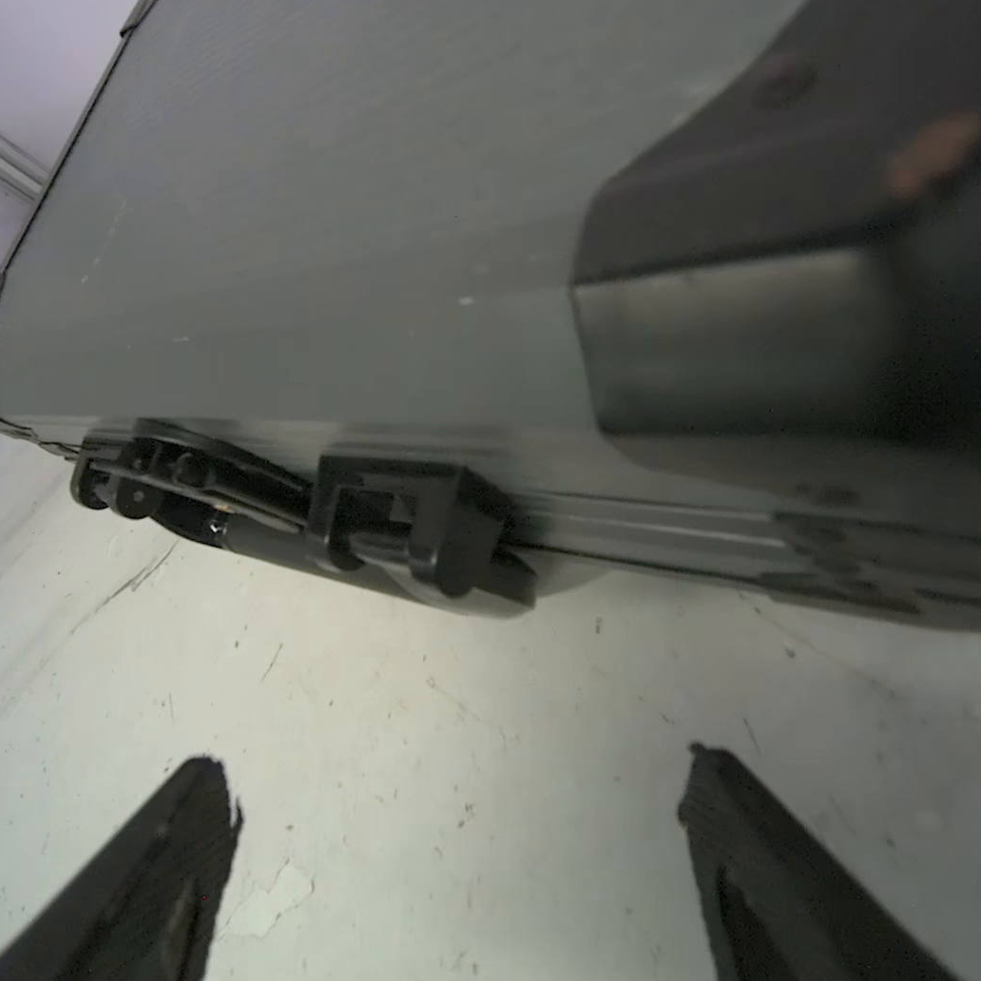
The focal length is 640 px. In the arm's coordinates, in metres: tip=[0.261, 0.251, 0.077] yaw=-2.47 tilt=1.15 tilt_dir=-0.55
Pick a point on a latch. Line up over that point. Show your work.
Latch: at (398, 510)
Spot straight below the gripper: (632, 814)
Error right in the picture ≈ -0.008 m
Error up in the picture ≈ 0.042 m
Picture right, in the arm's axes = (cos(yaw), sin(yaw)) = (cos(-2.47), sin(-2.47)) = (-0.783, -0.622)
Picture up, in the arm's axes = (-sin(yaw), cos(yaw)) = (0.622, -0.783)
Move = error right × picture right + error up × picture up = -0.008 × (-0.783, -0.622) + 0.042 × (0.622, -0.783) = (0.032, -0.028) m
Goal = tip + move = (0.261, 0.251) + (0.032, -0.028) = (0.293, 0.223) m
Length of the move = √(0.032² + (-0.028)²) = 0.043 m
Lined up before the move (within 0.02 m)? 0.043 ≥ 0.02, so no
